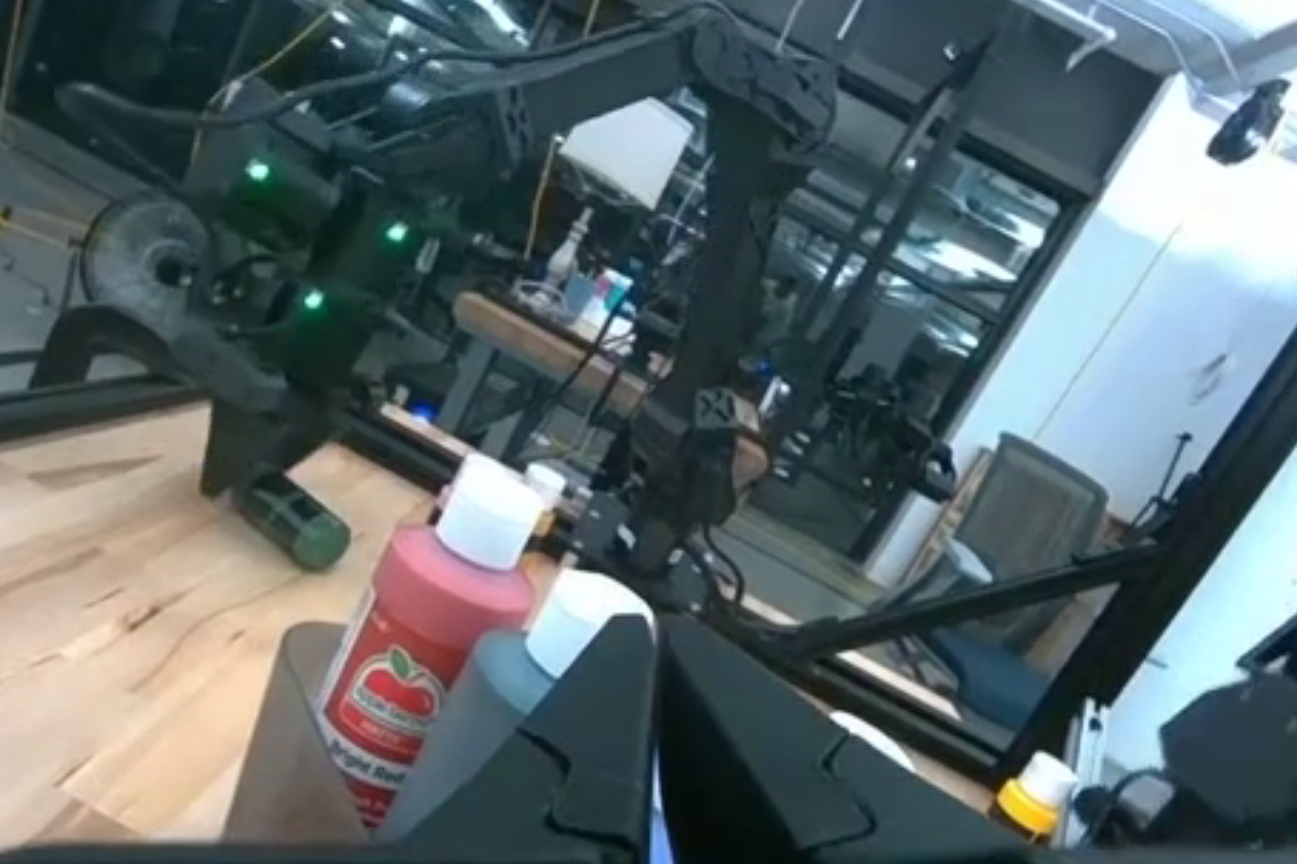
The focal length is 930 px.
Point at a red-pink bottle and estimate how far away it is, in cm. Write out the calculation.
Location: (448, 597)
Edges: (332, 755), (527, 484)
Apparent size = √((527 − 332)² + (755 − 484)²) = 334 px
Actual size ≈ 9.6 cm
Depth = focal length × actual size ÷ apparent size = 930 × 9.6 ÷ 334 = 26.7 cm
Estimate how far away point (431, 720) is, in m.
0.26
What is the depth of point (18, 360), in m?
2.63
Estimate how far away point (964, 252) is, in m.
3.59
